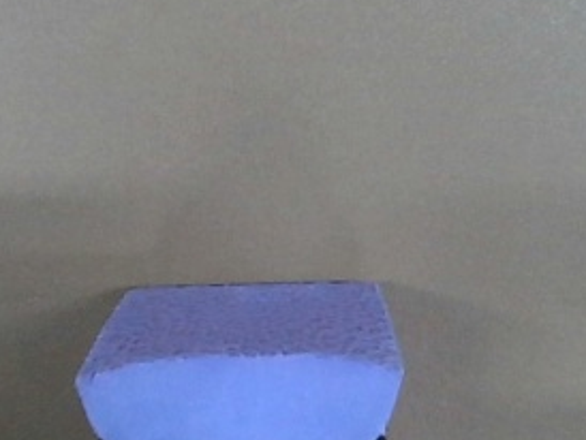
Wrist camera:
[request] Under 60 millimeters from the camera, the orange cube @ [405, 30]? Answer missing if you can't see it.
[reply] missing
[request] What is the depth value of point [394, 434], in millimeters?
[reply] 219 millimeters
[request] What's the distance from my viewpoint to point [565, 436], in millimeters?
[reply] 220 millimeters
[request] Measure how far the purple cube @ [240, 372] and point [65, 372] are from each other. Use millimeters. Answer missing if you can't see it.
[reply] 87 millimeters
